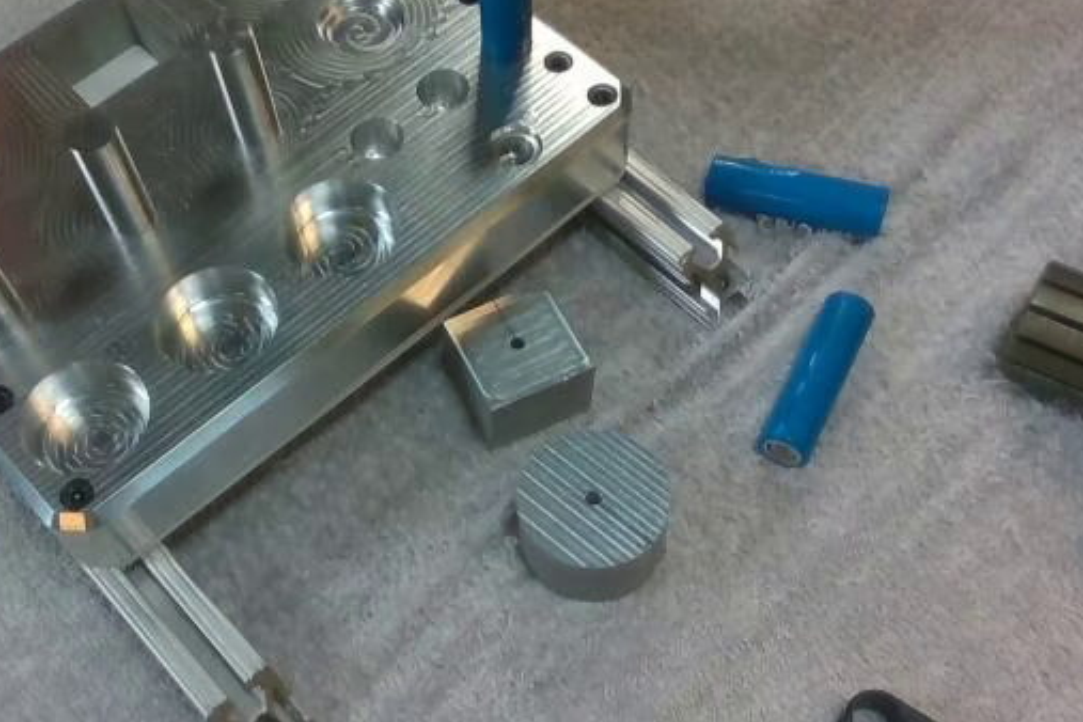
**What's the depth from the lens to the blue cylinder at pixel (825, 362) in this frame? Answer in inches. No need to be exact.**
Relative to the camera, the blue cylinder at pixel (825, 362) sits at a depth of 18 in.

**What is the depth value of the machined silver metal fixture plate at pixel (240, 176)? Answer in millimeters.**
The machined silver metal fixture plate at pixel (240, 176) appears at a camera distance of 449 mm.

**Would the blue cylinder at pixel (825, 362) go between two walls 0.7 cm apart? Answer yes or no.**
no

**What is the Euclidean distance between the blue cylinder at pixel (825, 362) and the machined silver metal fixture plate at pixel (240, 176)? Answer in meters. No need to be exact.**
A string stretched from the blue cylinder at pixel (825, 362) to the machined silver metal fixture plate at pixel (240, 176) would measure 0.21 m.

